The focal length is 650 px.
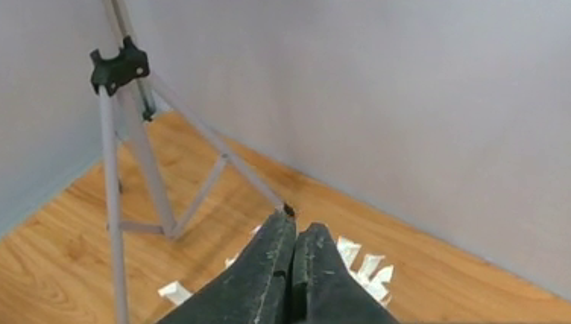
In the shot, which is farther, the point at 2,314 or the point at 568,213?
the point at 2,314

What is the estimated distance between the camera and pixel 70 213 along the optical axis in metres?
0.93

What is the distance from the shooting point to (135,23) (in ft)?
3.23

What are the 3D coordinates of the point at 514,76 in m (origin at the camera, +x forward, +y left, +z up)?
(0.610, -0.219, 0.081)

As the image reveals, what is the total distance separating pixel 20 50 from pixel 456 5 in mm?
593

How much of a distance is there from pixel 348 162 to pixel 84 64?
16.73 inches

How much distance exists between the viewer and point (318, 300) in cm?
9.3

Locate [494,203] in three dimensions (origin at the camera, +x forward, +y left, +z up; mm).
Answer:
(729, -238, -46)

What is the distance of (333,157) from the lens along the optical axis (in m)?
0.87

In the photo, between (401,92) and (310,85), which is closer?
(401,92)

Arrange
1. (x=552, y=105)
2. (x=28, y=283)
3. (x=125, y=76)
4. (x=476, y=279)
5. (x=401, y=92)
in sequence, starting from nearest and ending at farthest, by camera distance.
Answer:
(x=552, y=105) < (x=125, y=76) < (x=401, y=92) < (x=476, y=279) < (x=28, y=283)

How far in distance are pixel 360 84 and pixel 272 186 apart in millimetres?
239

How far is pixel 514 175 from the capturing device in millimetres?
688

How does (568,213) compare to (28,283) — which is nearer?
(568,213)

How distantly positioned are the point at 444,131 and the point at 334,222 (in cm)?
21.9

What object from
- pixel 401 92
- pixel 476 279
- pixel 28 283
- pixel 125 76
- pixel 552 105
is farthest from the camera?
pixel 28 283

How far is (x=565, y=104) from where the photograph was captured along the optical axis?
1.943 feet

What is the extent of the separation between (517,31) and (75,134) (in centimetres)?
68.9

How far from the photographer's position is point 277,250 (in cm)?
11.9

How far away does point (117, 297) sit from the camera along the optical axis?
73.4cm

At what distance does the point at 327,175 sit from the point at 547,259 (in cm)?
31.3

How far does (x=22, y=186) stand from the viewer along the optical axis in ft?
3.14

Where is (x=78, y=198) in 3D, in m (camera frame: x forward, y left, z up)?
(0.950, 0.294, -0.052)
